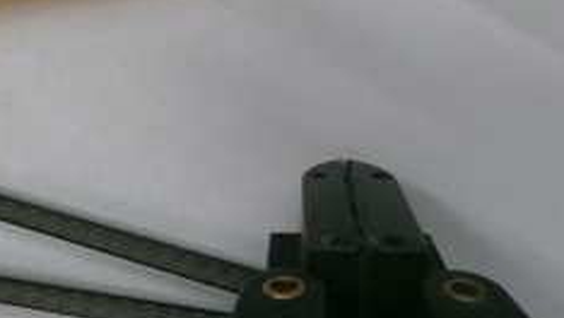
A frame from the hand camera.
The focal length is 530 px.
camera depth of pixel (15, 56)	5 inches
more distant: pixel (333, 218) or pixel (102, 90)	Pixel (102, 90)
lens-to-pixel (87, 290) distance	4 inches
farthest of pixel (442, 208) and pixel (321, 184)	Pixel (442, 208)
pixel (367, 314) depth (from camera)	3 inches
